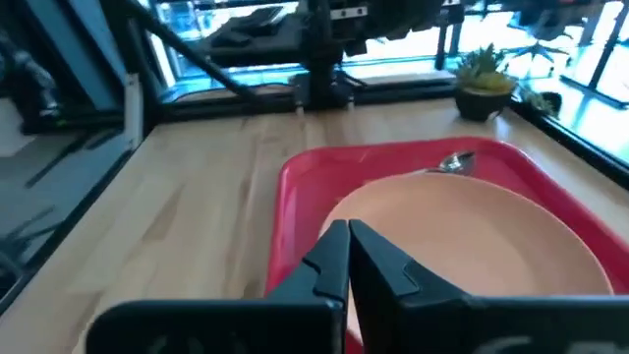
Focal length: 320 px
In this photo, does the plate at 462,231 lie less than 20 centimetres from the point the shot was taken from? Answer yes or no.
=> no
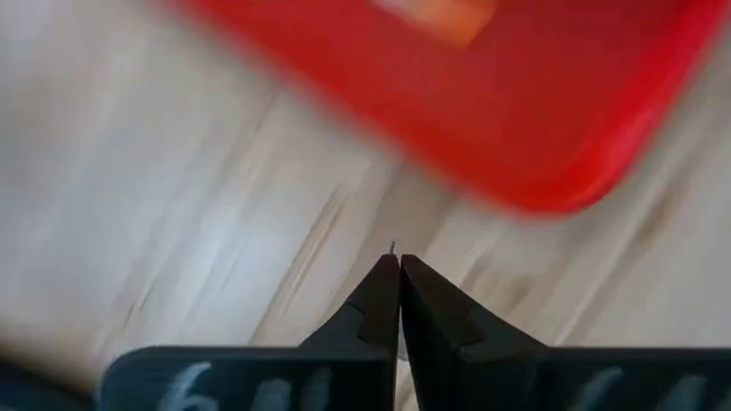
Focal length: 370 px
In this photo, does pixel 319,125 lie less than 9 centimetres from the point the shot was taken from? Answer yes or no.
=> no
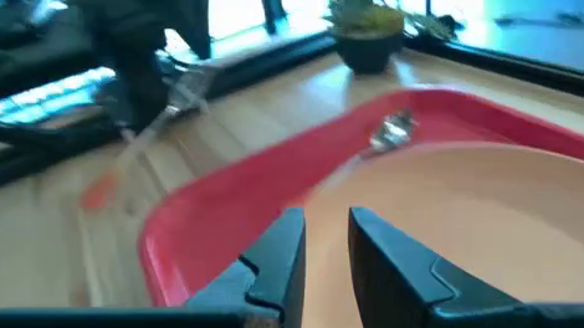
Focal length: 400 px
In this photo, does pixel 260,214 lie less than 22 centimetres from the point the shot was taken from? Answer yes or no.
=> no
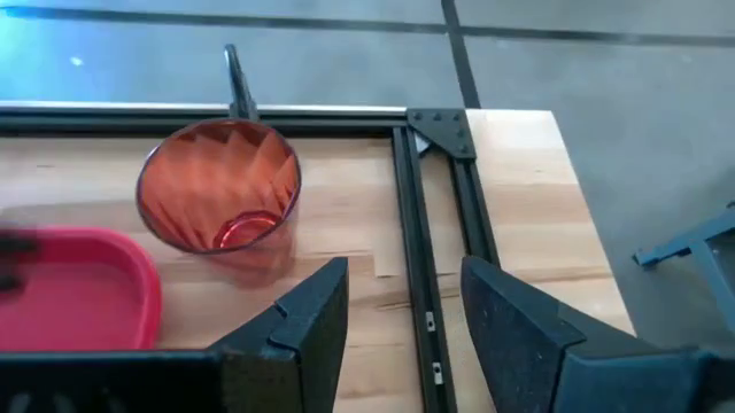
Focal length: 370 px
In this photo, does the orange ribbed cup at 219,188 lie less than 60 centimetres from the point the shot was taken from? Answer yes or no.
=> yes
